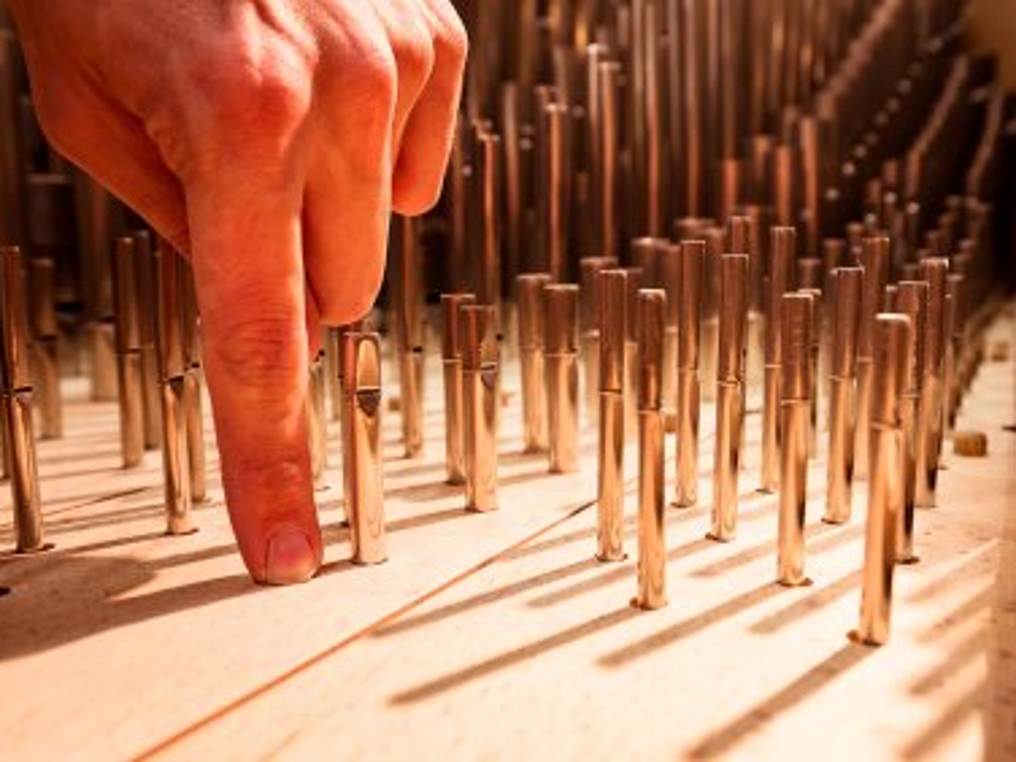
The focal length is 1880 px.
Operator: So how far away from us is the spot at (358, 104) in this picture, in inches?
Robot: That's 15.1 inches.
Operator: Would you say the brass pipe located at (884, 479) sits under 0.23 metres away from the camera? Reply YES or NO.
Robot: NO
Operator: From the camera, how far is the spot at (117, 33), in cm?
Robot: About 37.5 centimetres from the camera.
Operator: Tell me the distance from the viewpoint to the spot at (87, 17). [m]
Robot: Maybe 0.378 metres.
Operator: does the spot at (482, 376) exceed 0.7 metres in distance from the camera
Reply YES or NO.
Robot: NO
